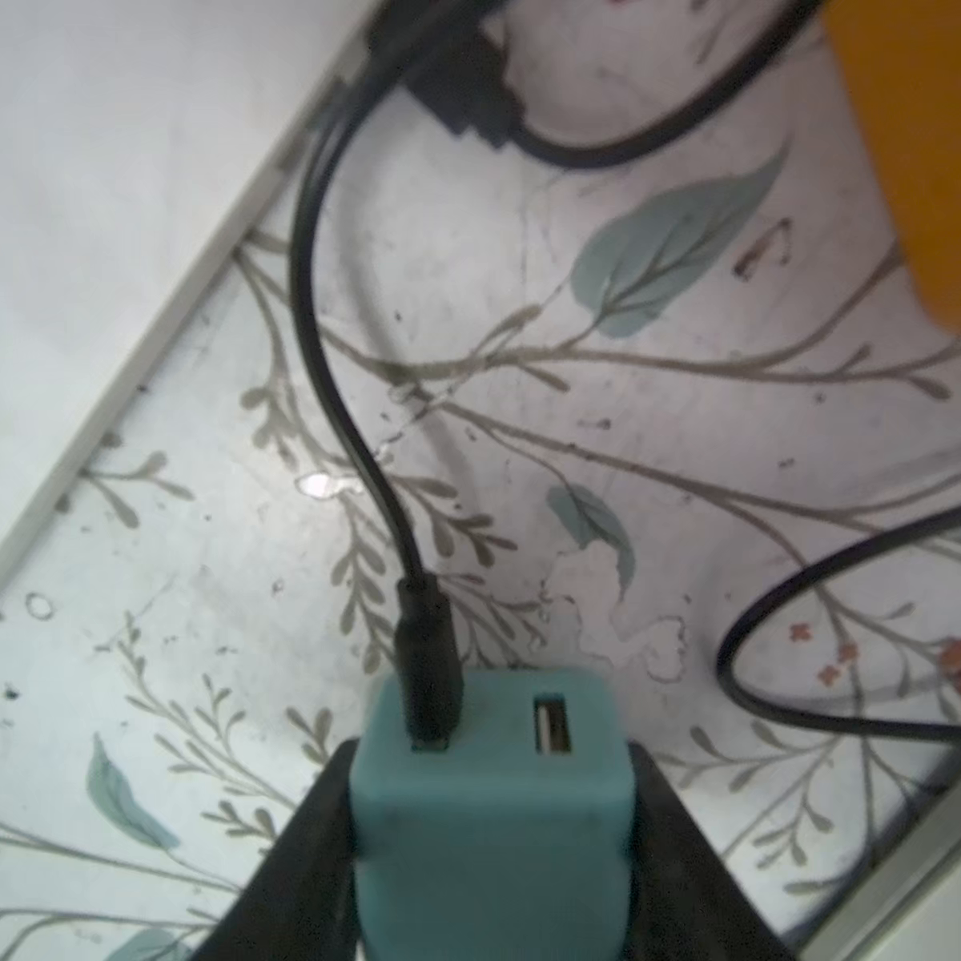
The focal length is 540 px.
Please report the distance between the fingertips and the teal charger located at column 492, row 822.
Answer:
0.9 in
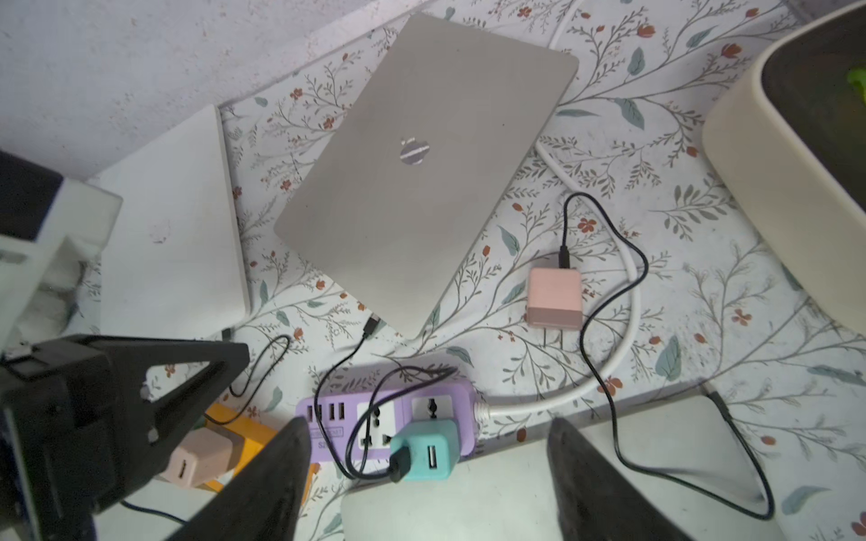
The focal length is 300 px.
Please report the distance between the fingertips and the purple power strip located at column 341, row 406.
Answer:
7.9 in
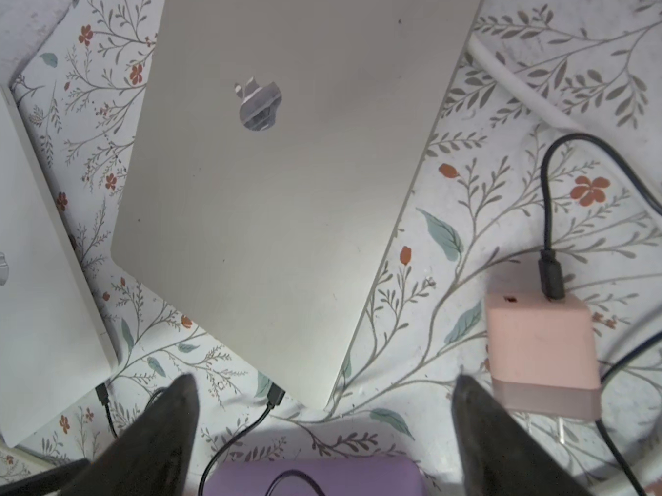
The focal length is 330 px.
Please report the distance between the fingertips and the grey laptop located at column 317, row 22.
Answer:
7.1 in
